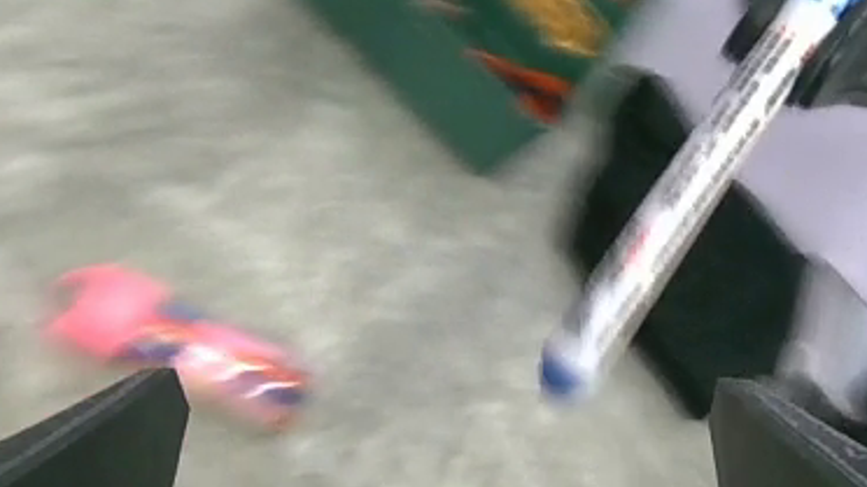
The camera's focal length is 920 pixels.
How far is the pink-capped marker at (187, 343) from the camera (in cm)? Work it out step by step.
Physical size: about 14.0 cm
Endpoints: (60, 291), (309, 394)
Apparent size = sqrt((309 - 60)^2 + (394 - 291)^2) = 269 px
Depth = focal length * physical size / apparent size = 920 * 14.0 / 269 = 47.9 cm
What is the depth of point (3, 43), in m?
0.514
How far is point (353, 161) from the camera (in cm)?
63.7
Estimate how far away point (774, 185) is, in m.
0.967
